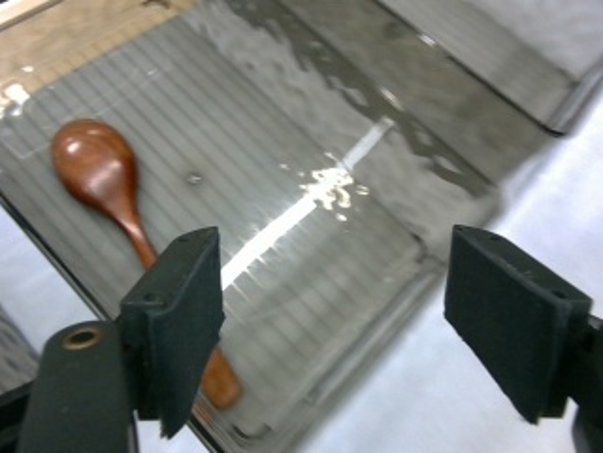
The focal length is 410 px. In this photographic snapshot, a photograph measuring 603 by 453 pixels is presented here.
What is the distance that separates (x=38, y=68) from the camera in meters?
0.25

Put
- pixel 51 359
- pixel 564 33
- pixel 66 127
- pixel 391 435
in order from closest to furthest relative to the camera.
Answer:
pixel 51 359
pixel 391 435
pixel 66 127
pixel 564 33

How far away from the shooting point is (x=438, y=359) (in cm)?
22.6

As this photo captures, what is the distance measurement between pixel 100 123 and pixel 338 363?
0.622 ft

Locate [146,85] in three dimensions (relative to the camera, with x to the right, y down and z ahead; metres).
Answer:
(-0.099, -0.089, 0.260)

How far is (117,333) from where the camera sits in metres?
0.07

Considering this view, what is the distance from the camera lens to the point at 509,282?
0.08 m

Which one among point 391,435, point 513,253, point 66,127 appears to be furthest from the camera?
point 66,127

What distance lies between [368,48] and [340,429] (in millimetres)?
253

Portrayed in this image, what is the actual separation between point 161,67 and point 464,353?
257mm

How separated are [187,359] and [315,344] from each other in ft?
0.48

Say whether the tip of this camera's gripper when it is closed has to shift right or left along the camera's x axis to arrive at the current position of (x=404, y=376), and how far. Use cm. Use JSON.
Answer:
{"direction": "right", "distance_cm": 4.5}

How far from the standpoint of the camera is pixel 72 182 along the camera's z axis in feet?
0.72

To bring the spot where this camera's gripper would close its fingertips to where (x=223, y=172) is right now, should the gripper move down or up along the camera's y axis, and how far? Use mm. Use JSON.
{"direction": "up", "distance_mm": 40}

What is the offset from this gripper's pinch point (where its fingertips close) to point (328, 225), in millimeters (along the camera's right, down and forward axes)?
(6, -8, 130)

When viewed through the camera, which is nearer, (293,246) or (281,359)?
(281,359)

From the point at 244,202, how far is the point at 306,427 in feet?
0.41

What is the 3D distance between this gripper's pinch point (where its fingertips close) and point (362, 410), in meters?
0.13

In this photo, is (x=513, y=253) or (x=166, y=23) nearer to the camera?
(x=513, y=253)

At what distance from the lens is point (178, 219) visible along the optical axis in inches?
9.10

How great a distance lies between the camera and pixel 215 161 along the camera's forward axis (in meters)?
0.25

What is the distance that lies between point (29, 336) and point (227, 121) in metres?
0.16

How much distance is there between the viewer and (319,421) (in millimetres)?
206

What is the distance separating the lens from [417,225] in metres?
0.25

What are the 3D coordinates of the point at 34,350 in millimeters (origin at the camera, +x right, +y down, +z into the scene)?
(-131, 61, 200)

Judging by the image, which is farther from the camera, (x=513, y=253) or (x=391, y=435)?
(x=391, y=435)

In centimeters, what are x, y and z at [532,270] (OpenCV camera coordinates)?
(4.4, 0.8, 7.7)
